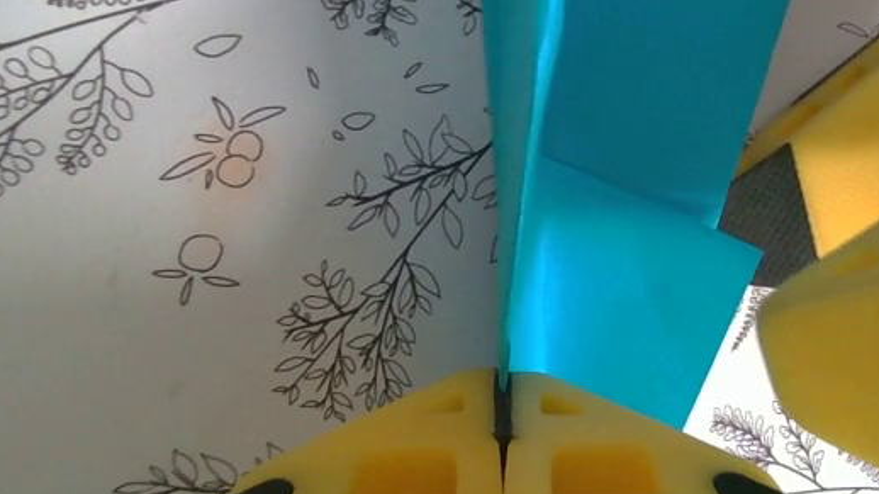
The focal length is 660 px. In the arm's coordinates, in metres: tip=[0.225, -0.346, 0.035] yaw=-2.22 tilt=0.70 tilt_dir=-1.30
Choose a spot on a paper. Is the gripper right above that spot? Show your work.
Paper: pixel (654, 43)
Going straight down, the gripper lands at: (447, 375)
Gap right in the picture ≈ 0.036 m
Gap up in the picture ≈ 0.059 m
Picture right, in the arm's axes = (cos(yaw), sin(yaw)) = (cos(-2.22), sin(-2.22)) = (-0.605, -0.797)
Picture up, in the arm's axes = (-sin(yaw), cos(yaw)) = (0.797, -0.605)
Move = gap right * picture right + gap up * picture up = 0.036 * (-0.605, -0.797) + 0.059 * (0.797, -0.605) = (0.025, -0.064) m
Target = tip + move = (0.225, -0.346) + (0.025, -0.064) = (0.250, -0.410) m
Length of the move = sqrt(0.025^2 + (-0.064)^2) = 0.069 m
Lined up (within 0.02 m)? 0.069 >= 0.02, so no
